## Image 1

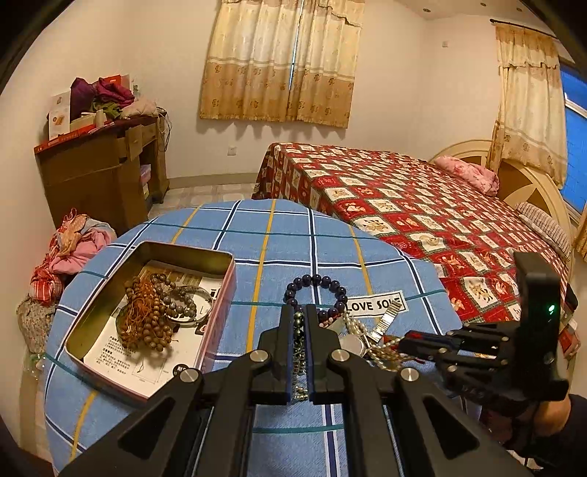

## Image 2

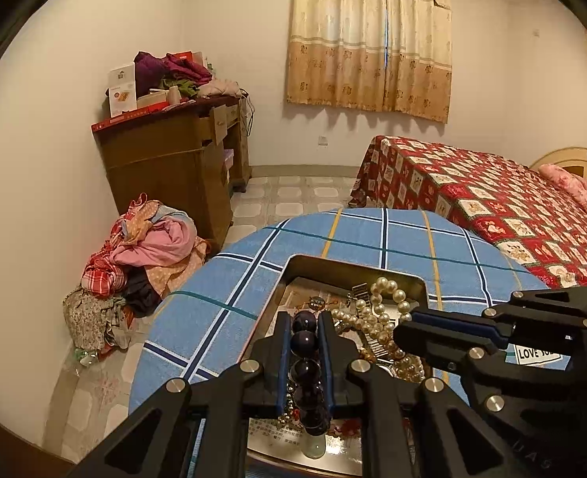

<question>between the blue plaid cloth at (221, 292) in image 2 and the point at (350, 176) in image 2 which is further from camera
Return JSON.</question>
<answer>{"value": "point at (350, 176) in image 2"}</answer>
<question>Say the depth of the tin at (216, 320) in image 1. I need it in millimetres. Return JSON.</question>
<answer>{"value_mm": 210}</answer>
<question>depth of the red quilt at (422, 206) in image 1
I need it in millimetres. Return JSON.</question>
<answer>{"value_mm": 663}</answer>
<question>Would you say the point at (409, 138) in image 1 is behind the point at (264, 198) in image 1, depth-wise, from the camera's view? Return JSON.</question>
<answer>{"value": true}</answer>
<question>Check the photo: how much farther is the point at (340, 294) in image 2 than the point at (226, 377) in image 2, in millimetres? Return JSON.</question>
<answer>{"value_mm": 195}</answer>
